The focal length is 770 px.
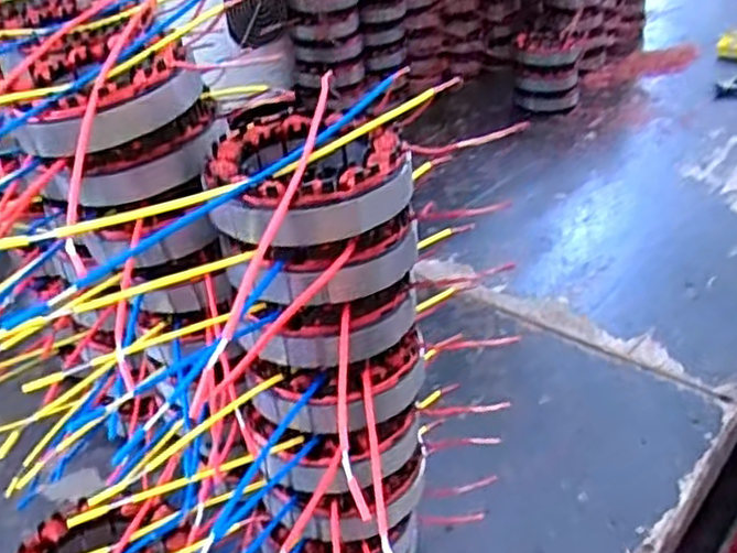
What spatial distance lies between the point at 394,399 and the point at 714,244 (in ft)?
1.60

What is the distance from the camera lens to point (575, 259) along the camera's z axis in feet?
2.36

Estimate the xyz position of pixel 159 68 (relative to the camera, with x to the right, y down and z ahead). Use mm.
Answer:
(-91, -91, 335)

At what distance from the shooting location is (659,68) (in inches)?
46.73

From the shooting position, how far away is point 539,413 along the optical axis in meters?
0.55

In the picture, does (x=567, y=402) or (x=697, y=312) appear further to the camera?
(x=697, y=312)

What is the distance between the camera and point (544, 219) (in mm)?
786

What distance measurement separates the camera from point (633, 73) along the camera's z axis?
1.15 m

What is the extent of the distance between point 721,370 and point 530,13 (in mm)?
795

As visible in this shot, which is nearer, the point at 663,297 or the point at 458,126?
the point at 663,297

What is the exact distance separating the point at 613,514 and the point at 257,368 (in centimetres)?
25.4

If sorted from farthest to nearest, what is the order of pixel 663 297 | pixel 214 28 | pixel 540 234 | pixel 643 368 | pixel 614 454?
pixel 214 28 > pixel 540 234 > pixel 663 297 > pixel 643 368 > pixel 614 454

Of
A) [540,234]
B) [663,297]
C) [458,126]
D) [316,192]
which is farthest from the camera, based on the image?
[458,126]

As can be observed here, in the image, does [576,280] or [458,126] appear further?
[458,126]

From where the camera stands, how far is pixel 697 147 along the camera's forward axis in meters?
0.93

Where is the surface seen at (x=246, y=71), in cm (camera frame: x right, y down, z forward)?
(-14.5, -24.4, 91.2)

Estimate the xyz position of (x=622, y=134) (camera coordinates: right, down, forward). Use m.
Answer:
(0.324, -0.180, 0.977)

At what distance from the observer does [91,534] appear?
0.38 m

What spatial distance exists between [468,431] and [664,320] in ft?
0.67

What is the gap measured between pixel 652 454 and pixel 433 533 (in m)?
0.16

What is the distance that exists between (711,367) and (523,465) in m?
0.17

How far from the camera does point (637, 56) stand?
1204 millimetres

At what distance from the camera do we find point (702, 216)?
781 millimetres
